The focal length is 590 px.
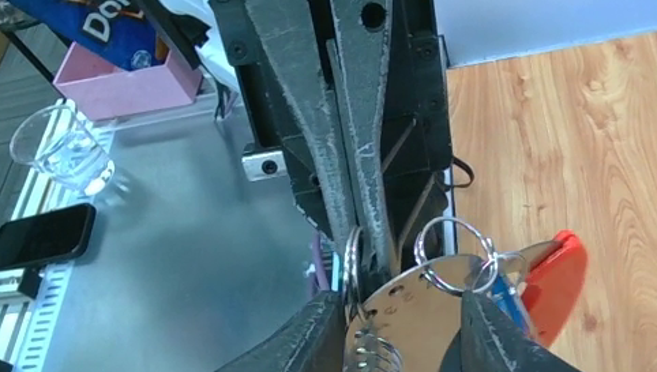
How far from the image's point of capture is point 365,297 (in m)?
0.148

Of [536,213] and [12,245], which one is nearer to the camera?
[536,213]

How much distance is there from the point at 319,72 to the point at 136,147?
71.7cm

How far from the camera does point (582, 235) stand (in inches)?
21.21

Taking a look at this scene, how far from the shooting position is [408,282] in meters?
0.145

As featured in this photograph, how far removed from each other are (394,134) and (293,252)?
1.527 ft

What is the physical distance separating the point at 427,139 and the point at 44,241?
0.693 metres

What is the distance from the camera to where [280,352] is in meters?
0.102

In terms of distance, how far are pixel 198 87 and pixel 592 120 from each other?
1.714 feet

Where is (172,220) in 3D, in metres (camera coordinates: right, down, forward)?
(-0.186, 0.043, 0.738)

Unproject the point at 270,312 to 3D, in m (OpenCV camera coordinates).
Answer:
(-0.058, 0.132, 0.612)

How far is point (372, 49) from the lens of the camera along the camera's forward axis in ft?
0.551

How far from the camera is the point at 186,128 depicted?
82.8 centimetres

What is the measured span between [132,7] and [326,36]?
2.183ft

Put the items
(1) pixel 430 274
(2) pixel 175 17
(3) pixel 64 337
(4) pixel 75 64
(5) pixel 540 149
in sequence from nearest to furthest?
(1) pixel 430 274
(2) pixel 175 17
(5) pixel 540 149
(3) pixel 64 337
(4) pixel 75 64

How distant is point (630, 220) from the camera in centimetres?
52.9

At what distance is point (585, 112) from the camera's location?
0.618m

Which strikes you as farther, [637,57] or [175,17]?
[637,57]

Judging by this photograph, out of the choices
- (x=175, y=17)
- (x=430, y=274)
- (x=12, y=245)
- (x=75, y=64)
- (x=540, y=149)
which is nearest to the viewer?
(x=430, y=274)

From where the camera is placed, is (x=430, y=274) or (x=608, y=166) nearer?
(x=430, y=274)

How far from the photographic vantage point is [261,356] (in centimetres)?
10.1

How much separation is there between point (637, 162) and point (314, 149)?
0.509 metres

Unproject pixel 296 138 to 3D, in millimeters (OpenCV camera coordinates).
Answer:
(-10, -16, 205)
